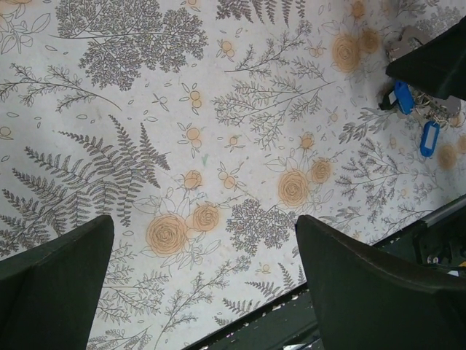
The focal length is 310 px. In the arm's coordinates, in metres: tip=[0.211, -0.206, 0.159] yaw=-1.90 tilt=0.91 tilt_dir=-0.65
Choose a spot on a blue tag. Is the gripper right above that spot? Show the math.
Blue tag: at (431, 127)
Where the gripper would land: (147, 195)
Error right in the picture: about 0.376 m
Error up in the picture: about 0.081 m
Picture right, in the arm's axes = (cos(yaw), sin(yaw)) = (cos(-1.90), sin(-1.90)) = (-0.323, -0.946)
Picture up, in the arm's axes = (-sin(yaw), cos(yaw)) = (0.946, -0.323)
Move = error right * picture right + error up * picture up = 0.376 * (-0.323, -0.946) + 0.081 * (0.946, -0.323) = (-0.045, -0.382) m
New position = tip + move = (0.211, -0.206) + (-0.045, -0.382) = (0.166, -0.588) m
Length of the move = sqrt((-0.045)^2 + (-0.382)^2) = 0.385 m
Lined up (within 0.02 m)? 0.385 >= 0.02, so no
